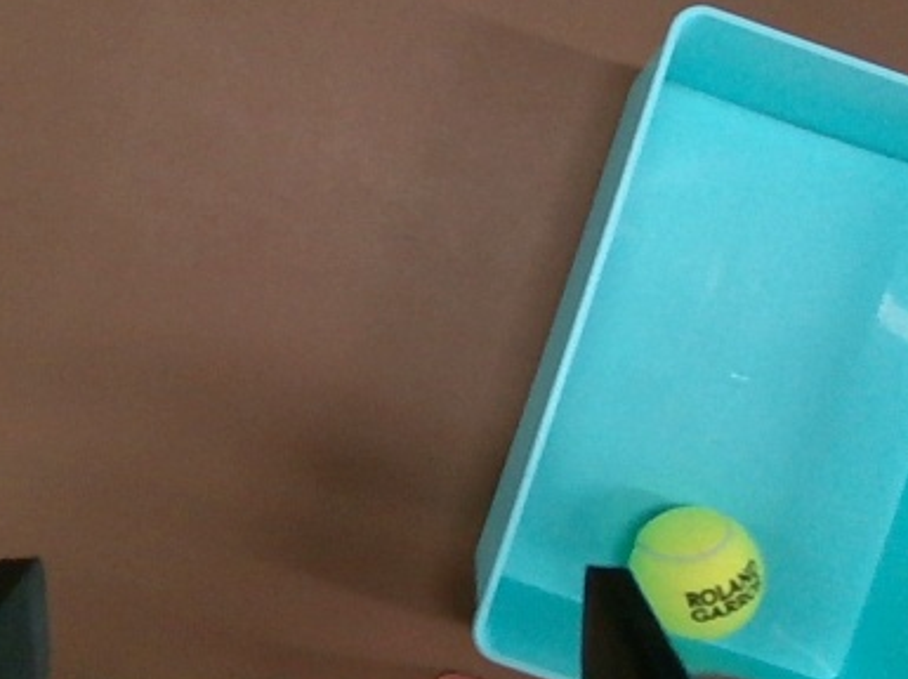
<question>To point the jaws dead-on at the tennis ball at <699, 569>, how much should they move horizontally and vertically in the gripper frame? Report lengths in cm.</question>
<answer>right 17.6, down 13.5</answer>
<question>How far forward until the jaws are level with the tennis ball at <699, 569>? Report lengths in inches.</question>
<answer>11.3</answer>
